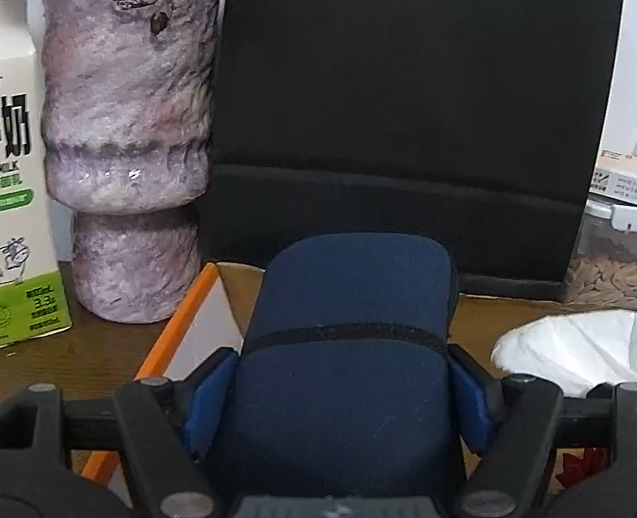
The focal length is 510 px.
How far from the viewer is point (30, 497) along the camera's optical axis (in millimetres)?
56

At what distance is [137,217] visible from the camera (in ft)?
1.091

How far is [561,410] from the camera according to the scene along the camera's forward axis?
91 millimetres

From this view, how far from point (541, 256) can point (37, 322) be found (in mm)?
360

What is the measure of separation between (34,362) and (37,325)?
29mm

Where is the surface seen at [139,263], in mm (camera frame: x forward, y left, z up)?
(346, 126, -4)

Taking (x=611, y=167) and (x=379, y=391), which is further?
(x=611, y=167)

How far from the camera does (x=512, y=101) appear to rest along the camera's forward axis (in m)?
0.292

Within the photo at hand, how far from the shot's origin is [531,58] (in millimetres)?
279

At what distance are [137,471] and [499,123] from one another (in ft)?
0.962

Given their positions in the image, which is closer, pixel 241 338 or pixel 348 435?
pixel 348 435

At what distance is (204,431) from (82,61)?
0.251 metres

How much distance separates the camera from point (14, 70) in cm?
25.5

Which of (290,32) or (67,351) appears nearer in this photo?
(290,32)

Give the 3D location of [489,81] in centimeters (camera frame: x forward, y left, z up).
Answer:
(28.8, -10.4, 10.8)

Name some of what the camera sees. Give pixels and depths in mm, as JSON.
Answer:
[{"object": "dark blue zippered case", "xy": [349, 334], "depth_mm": 131}, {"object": "black paper bag", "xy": [411, 88], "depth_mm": 294}]

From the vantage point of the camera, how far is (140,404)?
0.091 m

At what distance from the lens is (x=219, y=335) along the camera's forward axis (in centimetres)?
30.2
